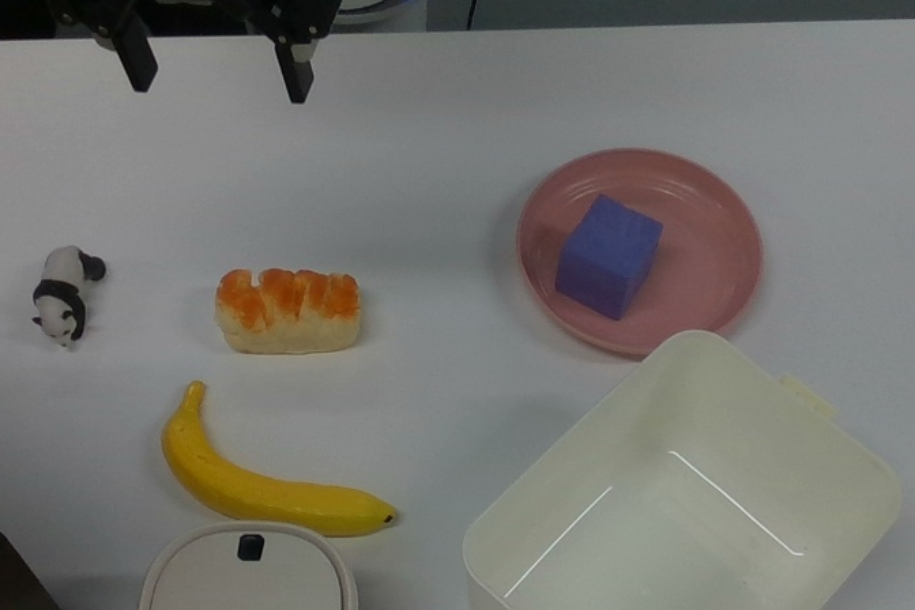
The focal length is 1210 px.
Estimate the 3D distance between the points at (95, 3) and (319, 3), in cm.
12.3
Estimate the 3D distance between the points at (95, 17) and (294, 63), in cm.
10.5
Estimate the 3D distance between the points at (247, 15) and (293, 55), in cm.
3.5
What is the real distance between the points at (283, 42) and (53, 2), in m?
0.123
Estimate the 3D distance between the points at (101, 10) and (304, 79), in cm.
10.7
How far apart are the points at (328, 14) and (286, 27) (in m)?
0.022
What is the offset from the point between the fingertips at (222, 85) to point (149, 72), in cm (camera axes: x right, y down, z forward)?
-4.2, -0.9, 0.7
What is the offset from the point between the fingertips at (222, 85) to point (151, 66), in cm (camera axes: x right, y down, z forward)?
-4.1, -1.4, 1.0
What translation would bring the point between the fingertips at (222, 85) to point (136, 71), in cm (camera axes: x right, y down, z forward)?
-4.5, -0.5, -0.6
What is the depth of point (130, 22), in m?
0.641
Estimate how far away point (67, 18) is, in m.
0.625
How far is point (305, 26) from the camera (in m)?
0.592
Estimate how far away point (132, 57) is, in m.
0.647
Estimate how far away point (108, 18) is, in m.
0.620
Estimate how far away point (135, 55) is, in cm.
65.1
